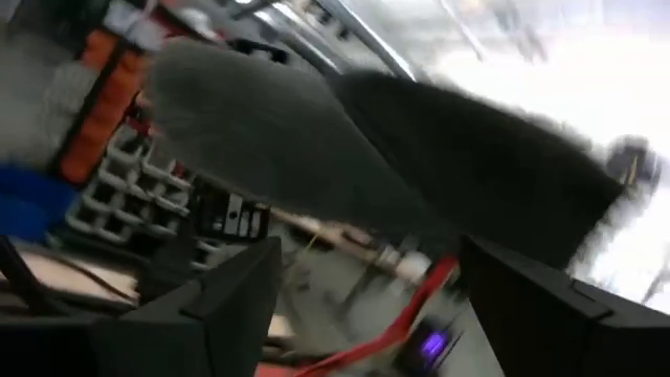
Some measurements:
| closer to viewer pixel (352, 315) vs the grey hat at (345, 147) | The grey hat at (345, 147) |
| depth at pixel (91, 150) | 230.2 cm |
| pixel (137, 182) depth from viewpoint | 212.6 cm |
| nearer the camera, pixel (324, 195) or pixel (133, 109) | Pixel (324, 195) |
| depth order pixel (556, 307) vs pixel (348, 212) - farther | Pixel (348, 212) |
| the grey hat at (345, 147) → pixel (556, 307) length | 9.3 cm |
| dist pixel (137, 182) to pixel (348, 212) | 235.7 cm |
